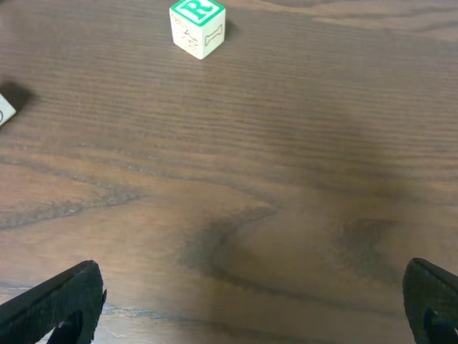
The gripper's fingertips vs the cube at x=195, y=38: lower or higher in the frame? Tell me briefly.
In the frame, the gripper's fingertips appear lower than the cube at x=195, y=38.

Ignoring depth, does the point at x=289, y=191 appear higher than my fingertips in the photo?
Yes.

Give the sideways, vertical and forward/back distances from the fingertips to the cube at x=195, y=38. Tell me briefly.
About 40 millimeters left, 65 millimeters up and 172 millimeters forward.

